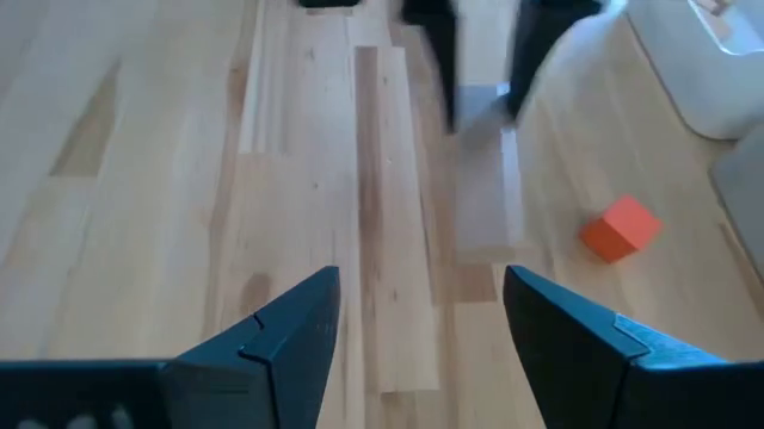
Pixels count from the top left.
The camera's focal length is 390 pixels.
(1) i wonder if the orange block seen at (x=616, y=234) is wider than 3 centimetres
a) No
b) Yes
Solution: b
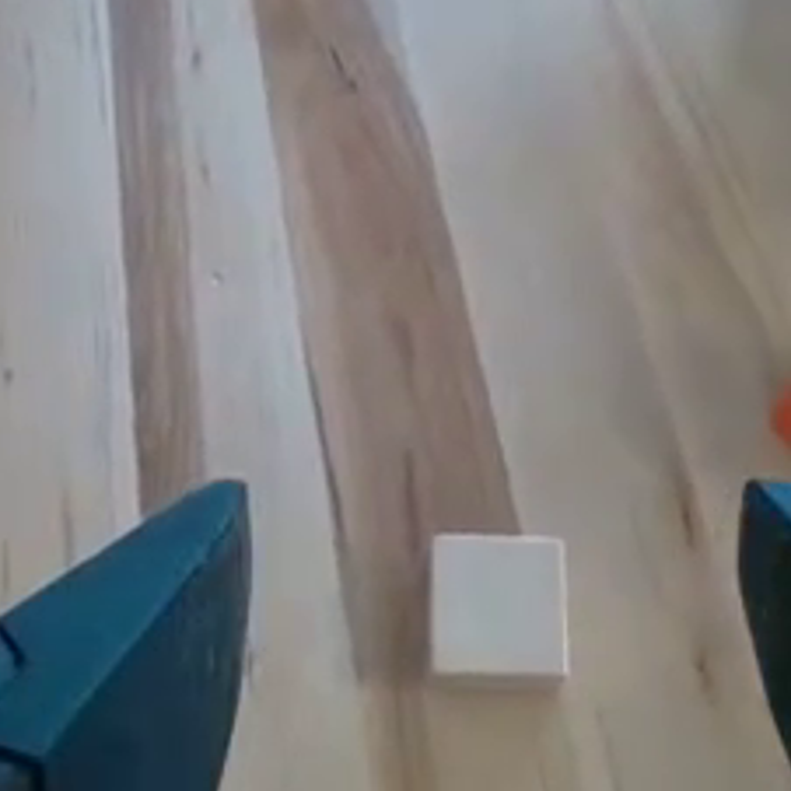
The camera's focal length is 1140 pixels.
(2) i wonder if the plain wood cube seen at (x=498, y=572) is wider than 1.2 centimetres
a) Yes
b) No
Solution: a
